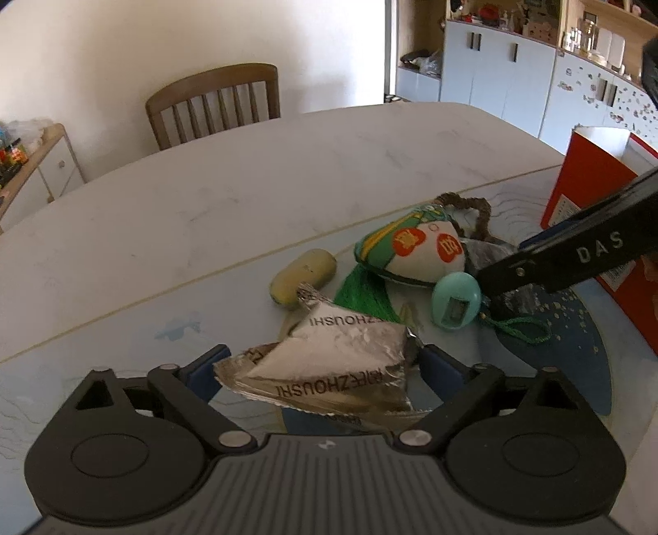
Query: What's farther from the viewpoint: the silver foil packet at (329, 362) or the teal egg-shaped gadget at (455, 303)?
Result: the teal egg-shaped gadget
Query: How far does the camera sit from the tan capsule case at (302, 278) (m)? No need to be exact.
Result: 0.19 m
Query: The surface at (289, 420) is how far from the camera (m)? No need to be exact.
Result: 0.15 m
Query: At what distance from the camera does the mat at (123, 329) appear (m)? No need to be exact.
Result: 0.19 m
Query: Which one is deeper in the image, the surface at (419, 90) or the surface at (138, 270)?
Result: the surface at (419, 90)
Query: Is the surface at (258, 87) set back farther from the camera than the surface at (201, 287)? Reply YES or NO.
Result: YES
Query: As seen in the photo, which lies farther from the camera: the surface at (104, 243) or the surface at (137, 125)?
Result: the surface at (137, 125)
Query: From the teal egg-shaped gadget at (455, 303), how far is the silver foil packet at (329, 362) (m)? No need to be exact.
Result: 0.08 m
